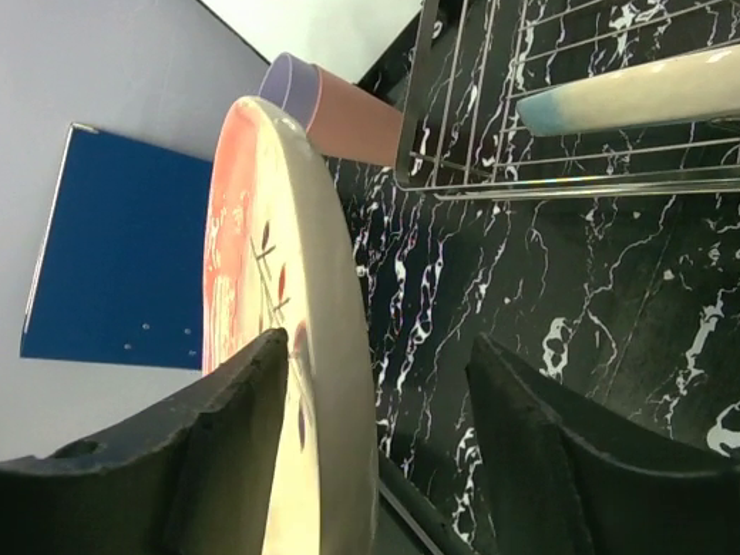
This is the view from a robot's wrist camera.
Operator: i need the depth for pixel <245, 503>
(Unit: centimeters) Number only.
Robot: 9.8
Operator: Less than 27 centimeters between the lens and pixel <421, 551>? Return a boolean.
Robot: False
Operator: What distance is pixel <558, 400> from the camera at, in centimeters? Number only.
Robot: 9.3
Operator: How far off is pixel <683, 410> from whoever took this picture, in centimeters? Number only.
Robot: 32.9
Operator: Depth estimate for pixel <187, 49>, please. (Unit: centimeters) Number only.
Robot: 74.1
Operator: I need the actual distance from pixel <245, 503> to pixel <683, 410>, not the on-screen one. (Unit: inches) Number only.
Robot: 12.4
